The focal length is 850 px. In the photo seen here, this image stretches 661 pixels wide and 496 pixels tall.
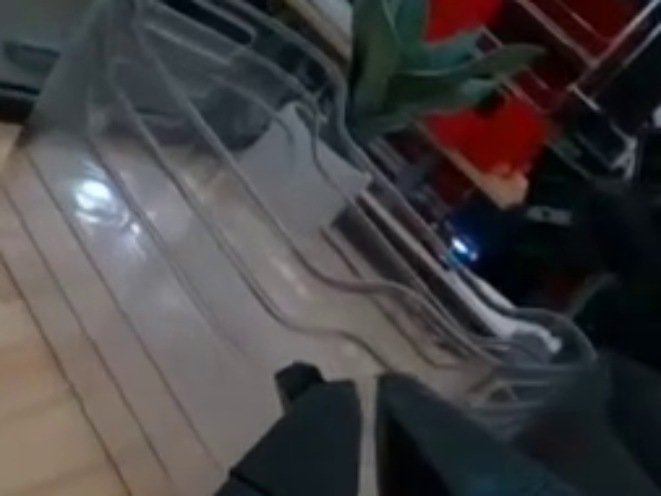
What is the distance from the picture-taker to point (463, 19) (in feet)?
8.088

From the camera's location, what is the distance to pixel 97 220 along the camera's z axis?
0.414m

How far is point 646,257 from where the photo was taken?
0.566 metres

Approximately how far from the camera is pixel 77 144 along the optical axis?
42.5 centimetres

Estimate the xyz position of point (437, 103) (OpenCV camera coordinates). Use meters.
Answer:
(0.090, -0.122, 0.722)

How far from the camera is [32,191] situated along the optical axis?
43.7 cm

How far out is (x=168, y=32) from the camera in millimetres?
433

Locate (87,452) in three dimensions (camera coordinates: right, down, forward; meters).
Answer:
(-0.107, 0.090, 0.365)

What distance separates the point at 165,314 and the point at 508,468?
32.5cm

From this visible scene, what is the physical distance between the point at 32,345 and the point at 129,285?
54 mm

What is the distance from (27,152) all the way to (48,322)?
0.311 ft

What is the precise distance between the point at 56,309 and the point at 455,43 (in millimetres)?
451

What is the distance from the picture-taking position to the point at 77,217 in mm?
421

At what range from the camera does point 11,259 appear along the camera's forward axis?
0.431 meters

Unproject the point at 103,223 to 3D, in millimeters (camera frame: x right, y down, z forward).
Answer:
(-112, -12, 412)

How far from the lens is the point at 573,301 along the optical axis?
0.585 metres
